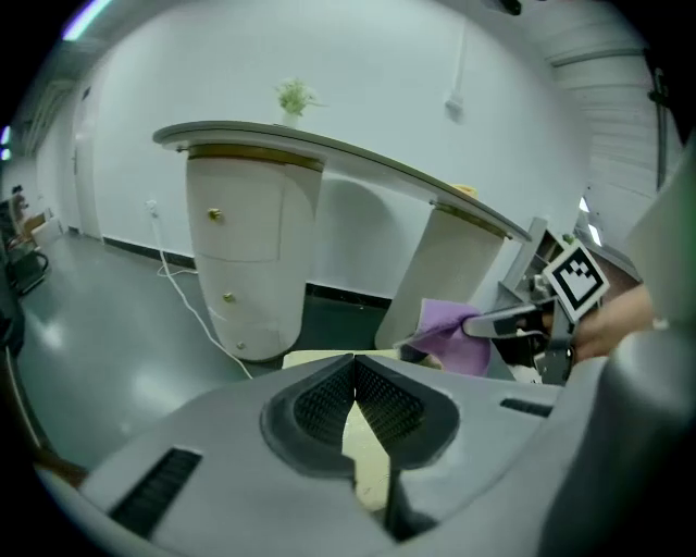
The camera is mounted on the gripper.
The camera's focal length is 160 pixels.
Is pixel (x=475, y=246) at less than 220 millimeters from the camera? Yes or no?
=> no
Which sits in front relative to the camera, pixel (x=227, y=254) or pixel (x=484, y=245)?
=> pixel (x=227, y=254)
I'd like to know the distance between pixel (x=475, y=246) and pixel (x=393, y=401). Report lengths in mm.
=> about 523 millimeters
